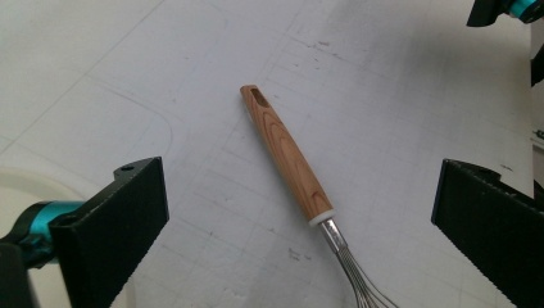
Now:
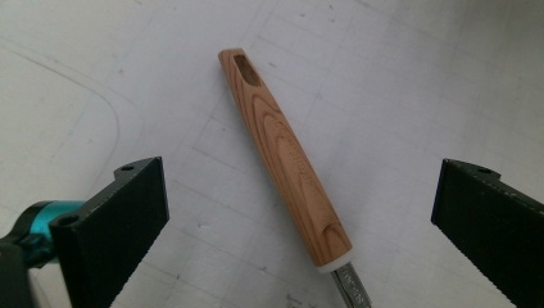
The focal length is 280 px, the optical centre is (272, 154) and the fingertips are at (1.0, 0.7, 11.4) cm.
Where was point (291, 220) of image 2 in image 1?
[291, 197]
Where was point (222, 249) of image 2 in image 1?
[242, 216]
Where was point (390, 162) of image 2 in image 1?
[362, 160]
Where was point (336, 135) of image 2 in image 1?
[322, 141]
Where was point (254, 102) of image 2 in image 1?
[264, 116]
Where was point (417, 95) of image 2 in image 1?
[380, 116]
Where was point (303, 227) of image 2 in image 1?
[298, 193]
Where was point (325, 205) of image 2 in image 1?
[313, 180]
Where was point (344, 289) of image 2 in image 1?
[328, 235]
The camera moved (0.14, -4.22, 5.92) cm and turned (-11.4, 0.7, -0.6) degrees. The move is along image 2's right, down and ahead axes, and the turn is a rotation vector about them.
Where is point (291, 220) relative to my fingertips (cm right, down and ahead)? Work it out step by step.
Same point in image 1: (291, 197)
Lens distortion: small
With the camera's turn undone = (291, 197) rotated by (11.4, -0.7, 0.6) degrees = (287, 141)
Parallax in y = 141 - 220 = -79 px
Pixels from centre = 141 - 154 = -13 px
Depth = (focal length * move down - pixels from centre * move ahead) / parallax = (280 * (-4.22) - (-13) * 5.92) / (-79) = (-1181.6 - (-76.96)) / (-79) = -1104.64 / (-79) = 14.0 cm
Right of the camera = (x - centre x) * depth / focal length = (291 - 272) * 14.0 / 280 = 0.9 cm
Down from the camera = (y - centre y) * depth / focal length = (220 - 154) * 14.0 / 280 = 3.3 cm
From the fingertips = (right, down, depth) - fingertips = (0.9, 3.3, 14.0) - (1.0, 0.7, 11.4) = (-0.1, 2.6, 2.6) cm
Would closing now pinch that exact spot? no
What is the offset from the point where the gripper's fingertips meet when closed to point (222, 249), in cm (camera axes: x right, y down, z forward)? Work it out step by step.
Same point in image 1: (242, 216)
Lens distortion: small
With the camera's turn undone = (242, 216) rotated by (11.4, -0.7, 0.6) degrees = (239, 159)
Parallax in y = 159 - 249 = -90 px
Pixels from centre = 159 - 154 = 5 px
Depth = (focal length * move down - pixels from centre * move ahead) / parallax = (280 * (-4.22) - 5 * 5.92) / (-90) = (-1181.6 - 29.6) / (-90) = -1211.2 / (-90) = 13.5 cm
Right of the camera = (x - centre x) * depth / focal length = (222 - 272) * 13.5 / 280 = -2.4 cm
Down from the camera = (y - centre y) * depth / focal length = (249 - 154) * 13.5 / 280 = 4.6 cm
From the fingertips = (right, down, depth) - fingertips = (-2.4, 4.6, 13.5) - (1.0, 0.7, 11.4) = (-3.4, 3.9, 2.1) cm
Would closing now pinch that exact spot? no
